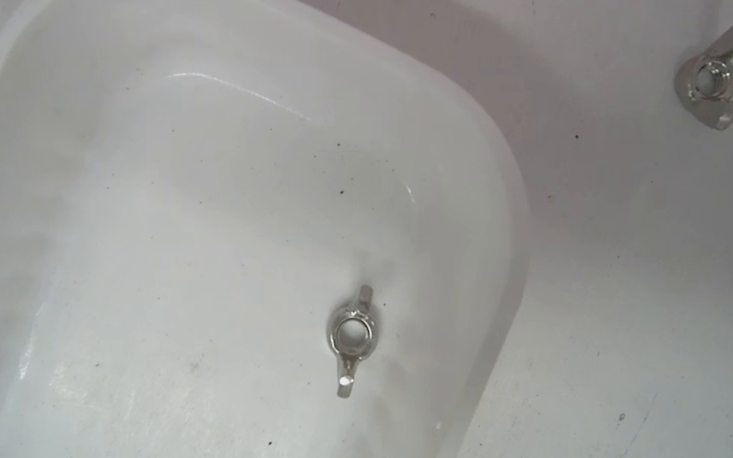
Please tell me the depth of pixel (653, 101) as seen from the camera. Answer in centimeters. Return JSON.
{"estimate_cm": 22.0}
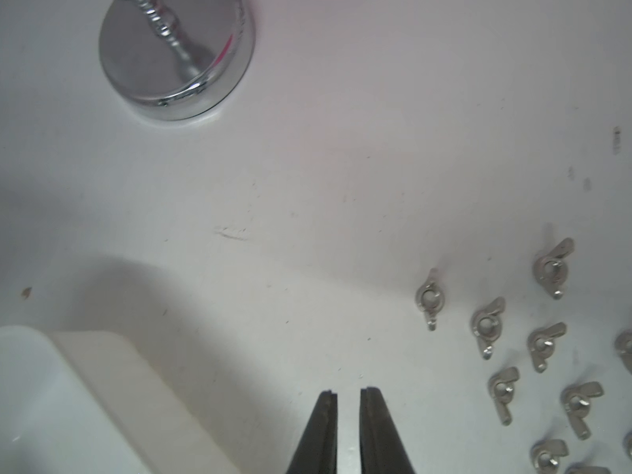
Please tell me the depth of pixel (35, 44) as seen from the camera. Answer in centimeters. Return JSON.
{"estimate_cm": 30.4}
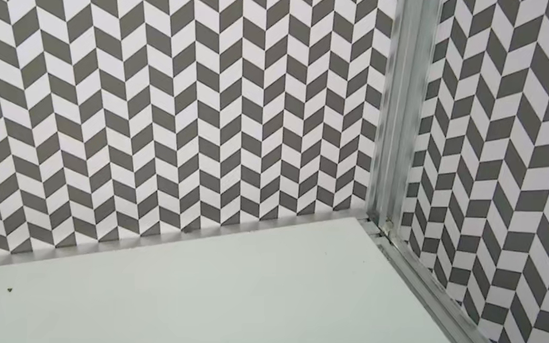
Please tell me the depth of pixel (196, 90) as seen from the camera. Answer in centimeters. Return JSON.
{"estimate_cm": 47.8}
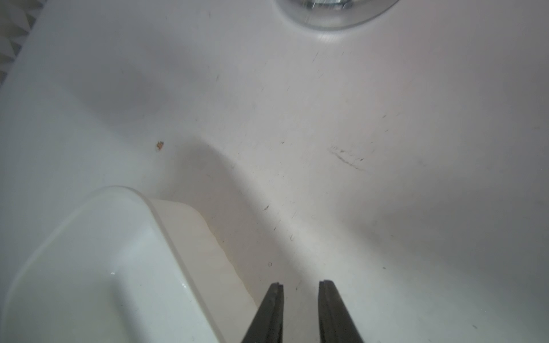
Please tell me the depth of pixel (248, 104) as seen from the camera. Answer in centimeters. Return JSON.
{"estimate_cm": 18.9}
